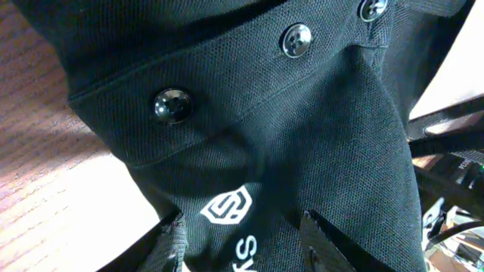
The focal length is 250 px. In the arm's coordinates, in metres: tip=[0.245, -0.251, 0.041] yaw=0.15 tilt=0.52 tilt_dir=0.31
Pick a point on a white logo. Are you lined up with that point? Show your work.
White logo: at (225, 205)
Going straight down, the gripper lands at: (234, 214)
Error right in the picture: about -0.003 m
Error up in the picture: about 0.006 m
Picture right, in the arm's axes = (cos(yaw), sin(yaw)) = (cos(0.15), sin(0.15)) = (0.989, 0.149)
Picture up, in the arm's axes = (-sin(yaw), cos(yaw)) = (-0.149, 0.989)
Move = error right * picture right + error up * picture up = -0.003 * (0.989, 0.149) + 0.006 * (-0.149, 0.989) = (-0.004, 0.005) m
Target = tip + move = (0.245, -0.251) + (-0.004, 0.005) = (0.241, -0.246) m
Distance to move = sqrt((-0.004)^2 + 0.005^2) = 0.006 m
Lined up (within 0.02 m)? 0.006 < 0.02, so yes
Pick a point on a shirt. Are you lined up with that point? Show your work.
Shirt: at (302, 136)
Going straight down, the gripper lands at: (234, 214)
Error right in the picture: about 0.032 m
Error up in the picture: about 0.029 m
Picture right, in the arm's axes = (cos(yaw), sin(yaw)) = (cos(0.15), sin(0.15)) = (0.989, 0.149)
Picture up, in the arm's axes = (-sin(yaw), cos(yaw)) = (-0.149, 0.989)
Move = error right * picture right + error up * picture up = 0.032 * (0.989, 0.149) + 0.029 * (-0.149, 0.989) = (0.027, 0.033) m
Target = tip + move = (0.245, -0.251) + (0.027, 0.033) = (0.272, -0.218) m
Distance to move = sqrt(0.027^2 + 0.033^2) = 0.043 m
Lined up (within 0.02 m)? 0.043 >= 0.02, so no
